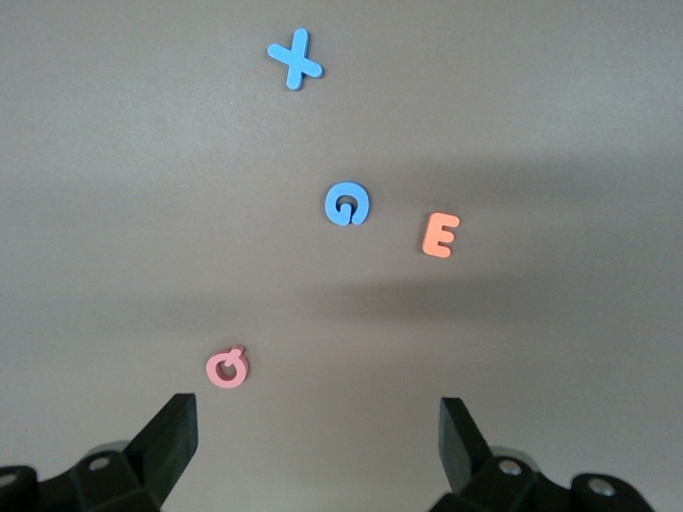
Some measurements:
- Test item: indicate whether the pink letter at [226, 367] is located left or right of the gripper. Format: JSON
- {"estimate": "left"}
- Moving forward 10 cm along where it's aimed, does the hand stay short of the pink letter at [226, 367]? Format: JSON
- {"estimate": true}
